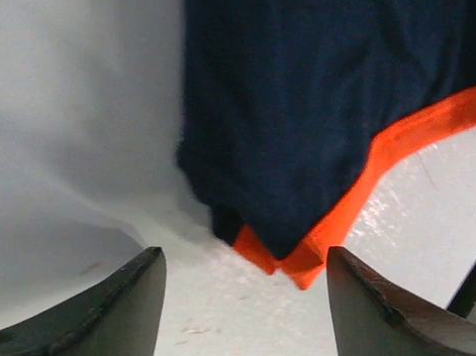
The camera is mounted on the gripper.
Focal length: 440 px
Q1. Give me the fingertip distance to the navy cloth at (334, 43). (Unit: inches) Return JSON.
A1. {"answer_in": 3.3}

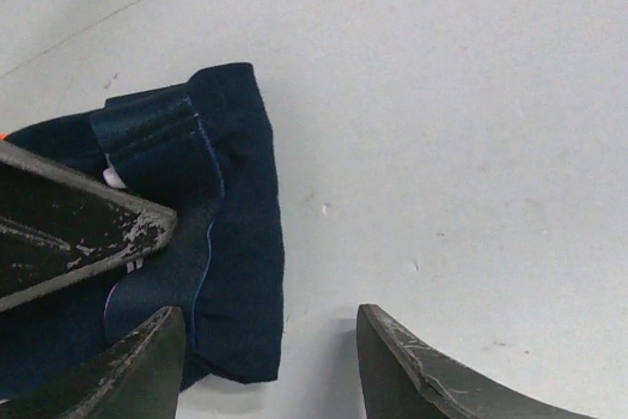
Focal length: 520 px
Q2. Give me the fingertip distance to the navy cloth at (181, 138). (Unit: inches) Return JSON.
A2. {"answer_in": 2.4}

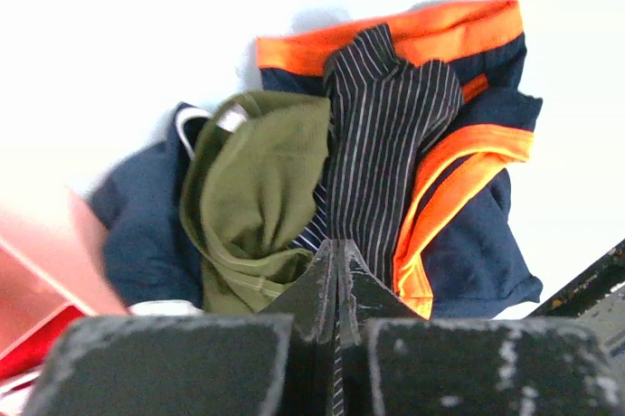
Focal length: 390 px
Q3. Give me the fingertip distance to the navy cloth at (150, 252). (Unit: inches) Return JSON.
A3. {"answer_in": 6.6}

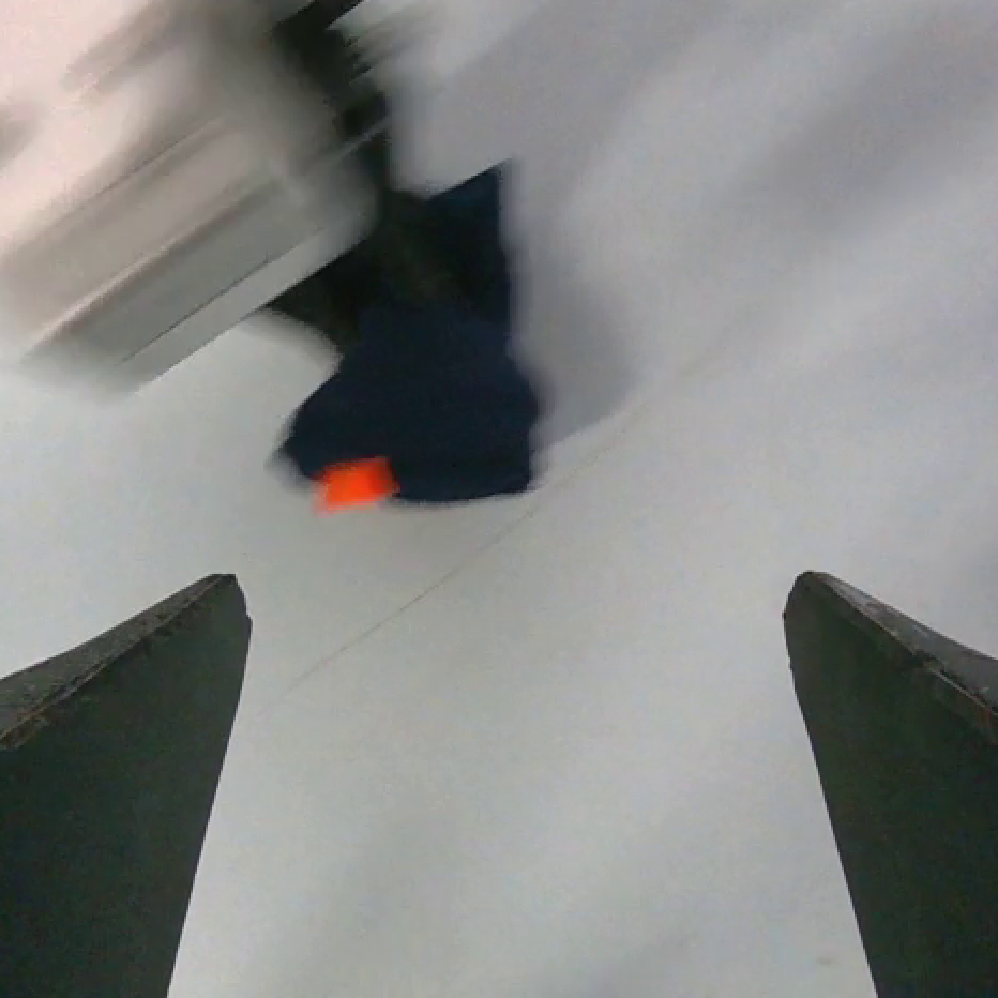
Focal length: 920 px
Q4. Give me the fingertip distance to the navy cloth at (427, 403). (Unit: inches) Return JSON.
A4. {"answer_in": 4.0}

